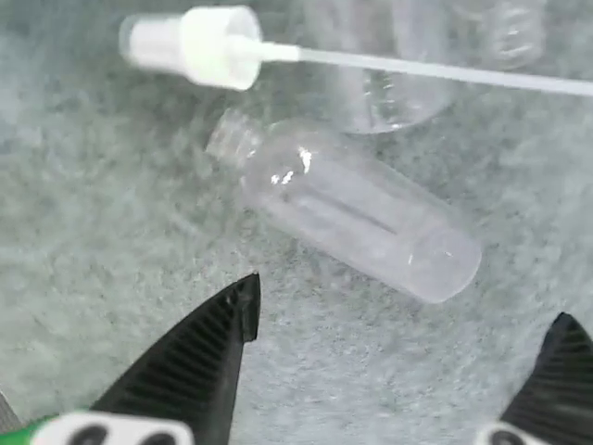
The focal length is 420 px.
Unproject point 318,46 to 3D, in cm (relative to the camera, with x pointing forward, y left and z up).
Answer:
(15.3, -0.5, 6.4)

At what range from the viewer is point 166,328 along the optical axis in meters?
0.218

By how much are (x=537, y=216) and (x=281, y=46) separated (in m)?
0.146

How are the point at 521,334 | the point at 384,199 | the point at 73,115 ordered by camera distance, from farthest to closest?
the point at 521,334, the point at 384,199, the point at 73,115

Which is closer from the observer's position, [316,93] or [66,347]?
[316,93]

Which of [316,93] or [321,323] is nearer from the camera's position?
[316,93]

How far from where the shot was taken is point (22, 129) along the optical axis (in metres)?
0.156

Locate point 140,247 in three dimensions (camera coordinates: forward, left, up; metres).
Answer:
(0.190, 0.074, -0.011)

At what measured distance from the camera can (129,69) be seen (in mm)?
149

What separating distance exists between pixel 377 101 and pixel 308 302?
0.354 feet

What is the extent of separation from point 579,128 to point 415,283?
0.102 meters

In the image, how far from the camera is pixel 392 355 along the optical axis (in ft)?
0.815

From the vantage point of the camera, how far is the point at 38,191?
6.67 inches

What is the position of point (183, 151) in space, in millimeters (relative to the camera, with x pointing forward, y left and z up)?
(168, 48, 29)

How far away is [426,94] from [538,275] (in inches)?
4.92

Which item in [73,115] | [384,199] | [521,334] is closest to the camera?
[73,115]

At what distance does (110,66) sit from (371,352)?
19.5 centimetres

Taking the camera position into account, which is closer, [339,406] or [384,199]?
[384,199]

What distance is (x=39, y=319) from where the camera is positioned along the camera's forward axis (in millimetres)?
204

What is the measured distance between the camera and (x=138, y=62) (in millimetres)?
147

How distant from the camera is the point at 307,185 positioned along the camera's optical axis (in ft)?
0.597

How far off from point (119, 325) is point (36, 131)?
103 mm

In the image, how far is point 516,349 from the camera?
255 mm
